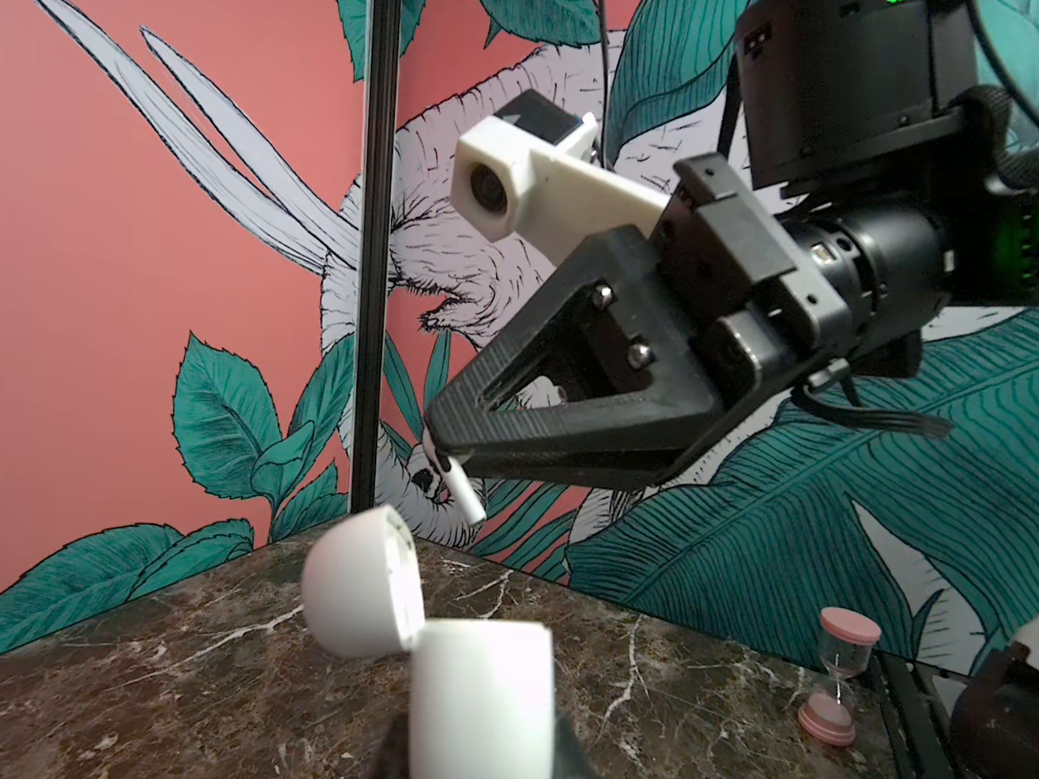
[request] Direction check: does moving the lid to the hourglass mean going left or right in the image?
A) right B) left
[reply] A) right
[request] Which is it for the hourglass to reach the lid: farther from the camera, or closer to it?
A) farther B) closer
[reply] B) closer
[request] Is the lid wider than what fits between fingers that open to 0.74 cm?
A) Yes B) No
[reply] A) Yes
